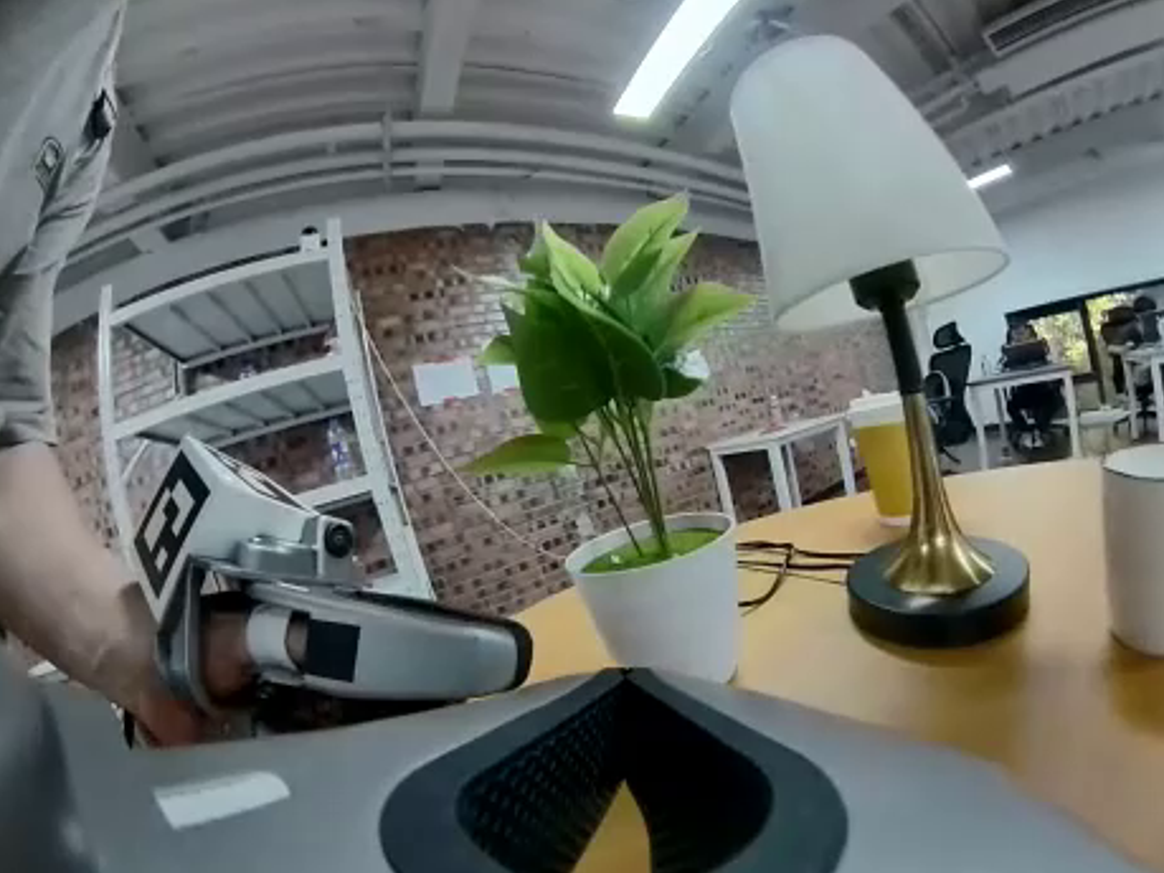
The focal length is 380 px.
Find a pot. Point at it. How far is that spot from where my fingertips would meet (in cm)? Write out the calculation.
Where the fingertips would meet: pixel (606, 664), depth ≈ 10.7 cm
Pot: pixel (658, 592), depth ≈ 18.6 cm
Ahead = object depth - fingertip depth = 18.6 - 10.7 = 7.9 cm
Right of the fingertips ≈ 2.1 cm
Down from the fingertips ≈ 0.1 cm
Total distance = √(ahead² + right² + down²) = √(7.9² + 2.1² + 0.1²) = 8.2 cm
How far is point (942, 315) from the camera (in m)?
3.658
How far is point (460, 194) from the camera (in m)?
1.866
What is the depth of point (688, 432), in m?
2.603
